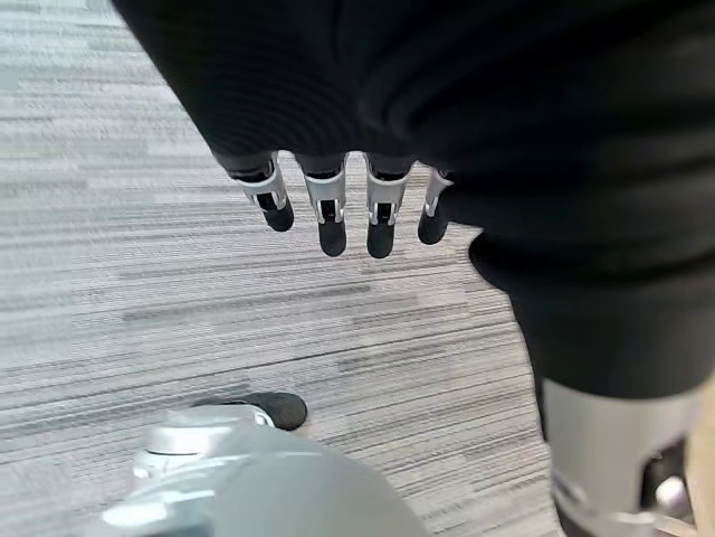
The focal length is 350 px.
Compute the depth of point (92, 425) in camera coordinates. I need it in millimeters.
480 mm
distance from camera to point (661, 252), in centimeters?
4.8 cm
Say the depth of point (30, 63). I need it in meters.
0.539 m
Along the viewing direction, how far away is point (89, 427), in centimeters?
47.8 cm
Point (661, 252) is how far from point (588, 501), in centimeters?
5.7 cm
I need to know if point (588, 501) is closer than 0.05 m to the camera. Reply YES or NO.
NO
